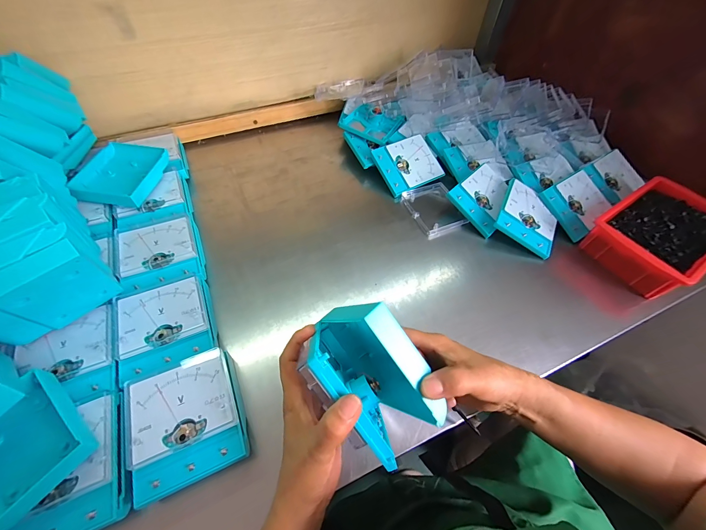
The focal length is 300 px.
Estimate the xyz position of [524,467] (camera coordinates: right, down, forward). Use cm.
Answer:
(29.1, 34.4, 51.5)

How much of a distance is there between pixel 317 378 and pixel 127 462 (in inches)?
8.46

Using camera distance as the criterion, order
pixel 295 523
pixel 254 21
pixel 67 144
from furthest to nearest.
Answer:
pixel 254 21 > pixel 67 144 > pixel 295 523

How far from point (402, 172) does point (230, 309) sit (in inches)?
14.61

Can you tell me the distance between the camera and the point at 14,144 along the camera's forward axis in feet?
1.192

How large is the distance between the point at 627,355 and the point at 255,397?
91.7 cm

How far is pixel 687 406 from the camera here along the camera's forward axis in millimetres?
737

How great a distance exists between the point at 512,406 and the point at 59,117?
0.686 metres

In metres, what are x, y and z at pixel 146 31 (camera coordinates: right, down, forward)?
(-0.332, -0.375, 0.487)

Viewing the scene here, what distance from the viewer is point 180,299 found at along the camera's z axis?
378 mm

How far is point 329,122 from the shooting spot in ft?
2.208

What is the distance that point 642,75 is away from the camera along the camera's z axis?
1.728 ft

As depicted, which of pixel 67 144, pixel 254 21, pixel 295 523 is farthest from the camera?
pixel 254 21

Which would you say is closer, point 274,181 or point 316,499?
point 316,499

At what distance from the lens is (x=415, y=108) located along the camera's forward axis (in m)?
0.635

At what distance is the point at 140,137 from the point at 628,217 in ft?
2.773

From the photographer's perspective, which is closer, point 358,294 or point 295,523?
point 295,523

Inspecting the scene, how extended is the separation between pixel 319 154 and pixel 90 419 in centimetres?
51.8

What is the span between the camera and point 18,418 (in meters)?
0.290

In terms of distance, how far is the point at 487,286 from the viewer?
452 mm

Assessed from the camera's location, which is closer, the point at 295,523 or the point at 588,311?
the point at 295,523

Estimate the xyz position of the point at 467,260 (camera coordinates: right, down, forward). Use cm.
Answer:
(17.8, -0.8, 47.3)

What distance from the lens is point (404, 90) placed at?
626 mm
